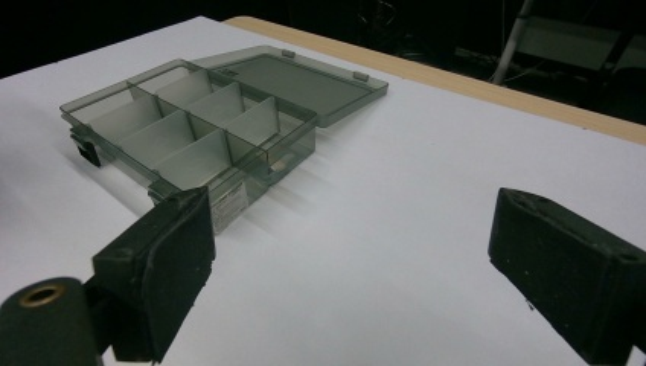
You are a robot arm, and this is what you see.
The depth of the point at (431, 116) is 35 cm.
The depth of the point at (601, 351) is 6 cm.
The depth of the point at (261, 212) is 26 cm.
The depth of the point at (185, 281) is 7 cm.
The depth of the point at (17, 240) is 24 cm.
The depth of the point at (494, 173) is 29 cm.
